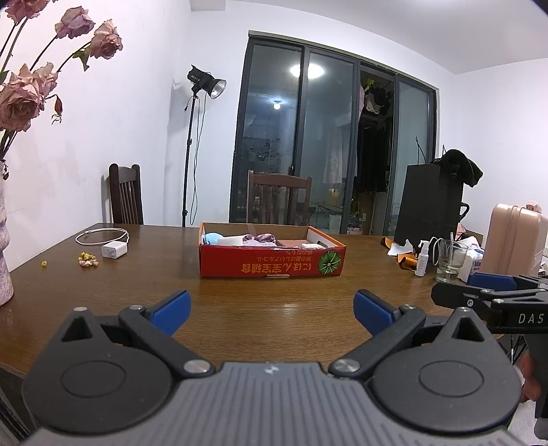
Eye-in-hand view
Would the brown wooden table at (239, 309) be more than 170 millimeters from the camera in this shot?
yep
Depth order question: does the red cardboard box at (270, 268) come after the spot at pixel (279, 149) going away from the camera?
nope
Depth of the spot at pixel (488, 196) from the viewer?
207.1 centimeters
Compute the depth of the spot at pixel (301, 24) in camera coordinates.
192.2 centimeters
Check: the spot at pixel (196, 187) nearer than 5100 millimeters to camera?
yep
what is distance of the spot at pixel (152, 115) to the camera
144.0 centimeters
